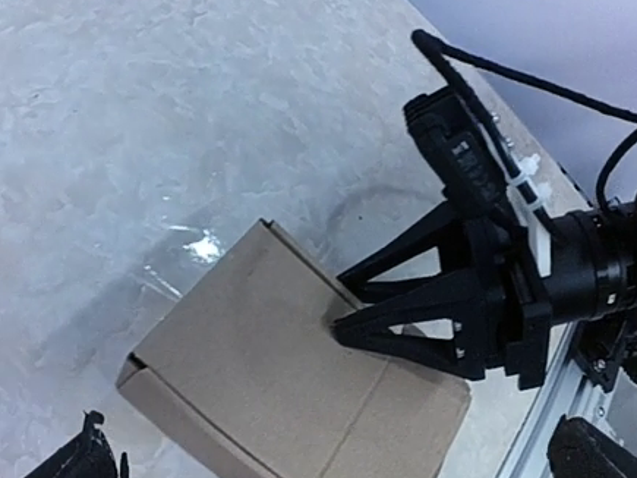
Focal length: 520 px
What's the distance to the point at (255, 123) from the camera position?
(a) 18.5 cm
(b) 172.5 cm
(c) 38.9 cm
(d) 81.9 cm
c

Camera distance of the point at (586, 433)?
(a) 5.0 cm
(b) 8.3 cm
b

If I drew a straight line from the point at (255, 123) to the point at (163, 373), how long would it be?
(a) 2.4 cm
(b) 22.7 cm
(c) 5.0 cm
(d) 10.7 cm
b

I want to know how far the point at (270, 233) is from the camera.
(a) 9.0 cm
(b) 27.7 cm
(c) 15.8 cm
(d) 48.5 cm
b

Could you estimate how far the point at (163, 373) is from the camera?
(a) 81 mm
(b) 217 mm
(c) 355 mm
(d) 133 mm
b

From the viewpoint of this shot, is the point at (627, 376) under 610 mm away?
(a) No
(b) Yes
b

